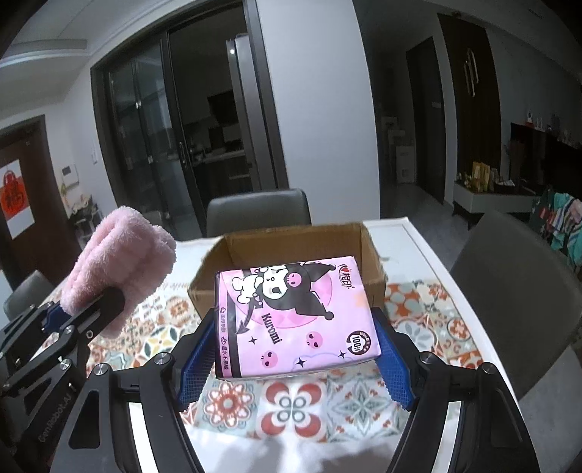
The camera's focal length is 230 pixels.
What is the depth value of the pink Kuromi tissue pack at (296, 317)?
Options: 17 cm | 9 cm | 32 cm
9 cm

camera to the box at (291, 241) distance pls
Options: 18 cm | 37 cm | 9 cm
37 cm

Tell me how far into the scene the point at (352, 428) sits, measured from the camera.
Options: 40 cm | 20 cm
20 cm

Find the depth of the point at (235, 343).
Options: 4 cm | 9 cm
9 cm

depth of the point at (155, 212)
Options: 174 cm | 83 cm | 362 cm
83 cm

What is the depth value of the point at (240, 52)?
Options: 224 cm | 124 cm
124 cm

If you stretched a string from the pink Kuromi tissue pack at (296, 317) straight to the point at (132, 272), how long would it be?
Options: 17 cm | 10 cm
10 cm

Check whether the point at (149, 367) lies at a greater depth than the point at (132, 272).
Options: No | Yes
No

